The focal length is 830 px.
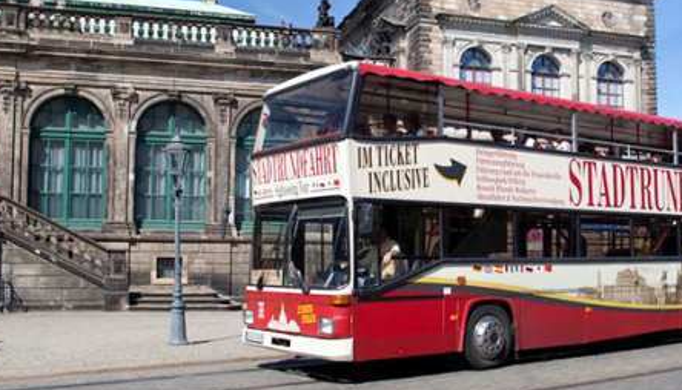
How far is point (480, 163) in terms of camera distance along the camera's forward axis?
40.7ft

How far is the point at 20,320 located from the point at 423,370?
1137 cm

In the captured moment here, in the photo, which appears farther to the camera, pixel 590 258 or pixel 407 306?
pixel 590 258

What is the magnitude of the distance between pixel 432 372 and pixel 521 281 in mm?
2030

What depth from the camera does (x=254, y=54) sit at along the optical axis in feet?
90.8

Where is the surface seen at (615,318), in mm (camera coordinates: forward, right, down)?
(14363, 4792, 2148)

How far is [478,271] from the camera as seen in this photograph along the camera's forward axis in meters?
12.4

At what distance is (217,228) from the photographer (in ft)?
87.8

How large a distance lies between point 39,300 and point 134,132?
21.2 feet

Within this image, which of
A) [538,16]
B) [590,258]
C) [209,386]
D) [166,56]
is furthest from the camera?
[538,16]

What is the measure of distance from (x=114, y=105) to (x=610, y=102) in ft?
66.4

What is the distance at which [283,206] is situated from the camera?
12.1 m

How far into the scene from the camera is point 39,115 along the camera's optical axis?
2596 centimetres

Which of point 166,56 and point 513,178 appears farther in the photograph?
point 166,56

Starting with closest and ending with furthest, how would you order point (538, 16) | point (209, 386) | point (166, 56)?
point (209, 386) → point (166, 56) → point (538, 16)

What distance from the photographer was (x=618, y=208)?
1441cm

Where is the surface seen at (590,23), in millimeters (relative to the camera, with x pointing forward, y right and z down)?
(34723, 10648, -7305)

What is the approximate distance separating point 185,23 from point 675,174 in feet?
57.7

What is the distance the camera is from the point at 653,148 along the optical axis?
15284 millimetres

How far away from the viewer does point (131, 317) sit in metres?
21.0

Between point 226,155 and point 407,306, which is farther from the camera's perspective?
point 226,155

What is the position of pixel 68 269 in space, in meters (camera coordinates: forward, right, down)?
(22.55, -7.27, 1.97)

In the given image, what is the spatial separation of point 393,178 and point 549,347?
5.12m
